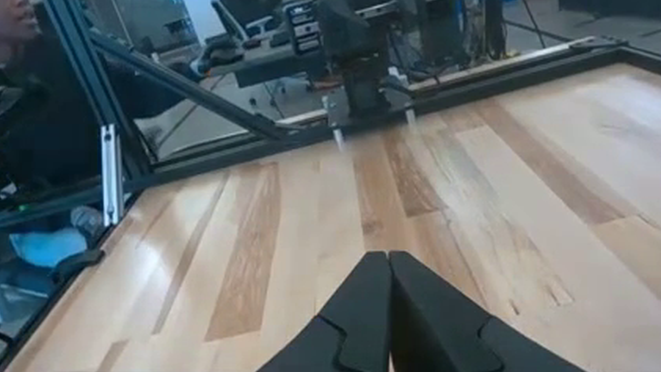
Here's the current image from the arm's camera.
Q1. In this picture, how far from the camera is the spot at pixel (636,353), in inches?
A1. I'd say 10.9 inches.

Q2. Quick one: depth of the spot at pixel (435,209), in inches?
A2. Roughly 18.8 inches.

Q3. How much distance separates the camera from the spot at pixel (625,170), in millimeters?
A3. The camera is 448 millimeters from the spot at pixel (625,170).

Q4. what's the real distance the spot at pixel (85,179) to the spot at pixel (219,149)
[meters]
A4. That's roughly 0.218 meters.

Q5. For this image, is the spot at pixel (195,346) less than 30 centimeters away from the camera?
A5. nope

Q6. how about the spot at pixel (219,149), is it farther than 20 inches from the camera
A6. yep

